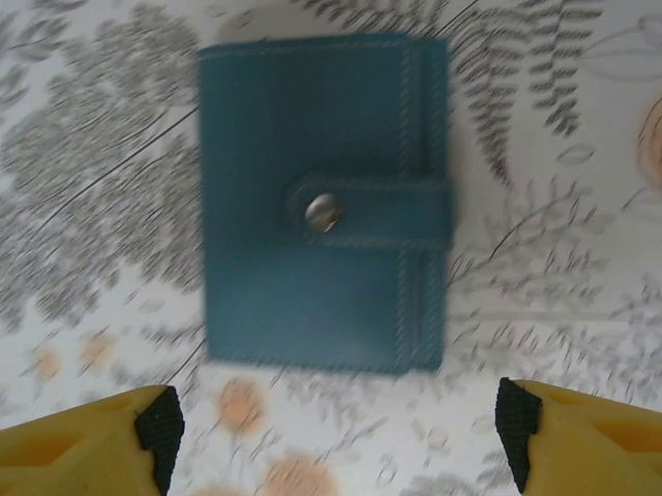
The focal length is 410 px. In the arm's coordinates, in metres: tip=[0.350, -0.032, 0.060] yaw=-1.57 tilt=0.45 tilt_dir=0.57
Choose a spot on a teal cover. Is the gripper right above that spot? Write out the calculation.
Teal cover: at (306, 118)
Spot straight below the gripper: (367, 351)
Gap right in the picture ≈ -0.017 m
Gap up in the picture ≈ 0.074 m
Picture right, in the arm's axes = (cos(yaw), sin(yaw)) = (cos(-1.57), sin(-1.57)) = (0.001, -1.000)
Picture up, in the arm's axes = (-sin(yaw), cos(yaw)) = (1.000, 0.001)
Move = gap right * picture right + gap up * picture up = -0.017 * (0.001, -1.000) + 0.074 * (1.000, 0.001) = (0.074, 0.017) m
Target = tip + move = (0.350, -0.032) + (0.074, 0.017) = (0.424, -0.015) m
Distance to move = sqrt(0.074^2 + 0.017^2) = 0.076 m
Lined up (within 0.02 m)? 0.076 >= 0.02, so no
